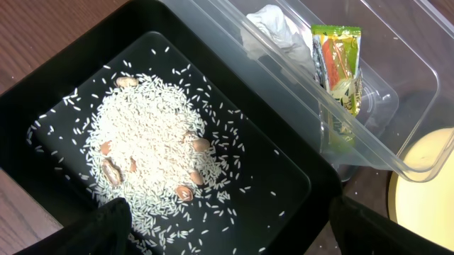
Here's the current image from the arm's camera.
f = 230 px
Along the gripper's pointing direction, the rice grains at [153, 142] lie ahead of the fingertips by 0.13 metres.
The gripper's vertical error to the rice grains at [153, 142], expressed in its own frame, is 0.04 metres down.
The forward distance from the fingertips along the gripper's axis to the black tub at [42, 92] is 0.12 metres.
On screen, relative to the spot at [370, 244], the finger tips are higher.
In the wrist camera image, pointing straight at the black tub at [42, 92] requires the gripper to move up.
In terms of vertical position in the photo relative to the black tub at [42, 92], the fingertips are further down.
